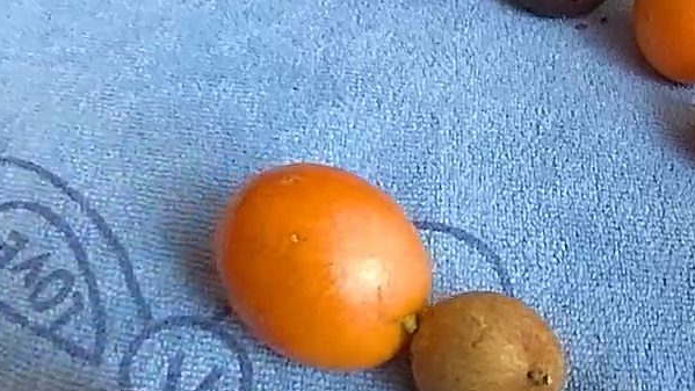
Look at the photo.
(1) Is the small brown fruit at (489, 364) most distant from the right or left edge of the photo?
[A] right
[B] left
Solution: B
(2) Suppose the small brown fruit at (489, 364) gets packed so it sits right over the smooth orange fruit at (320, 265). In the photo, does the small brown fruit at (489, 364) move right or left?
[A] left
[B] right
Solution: A
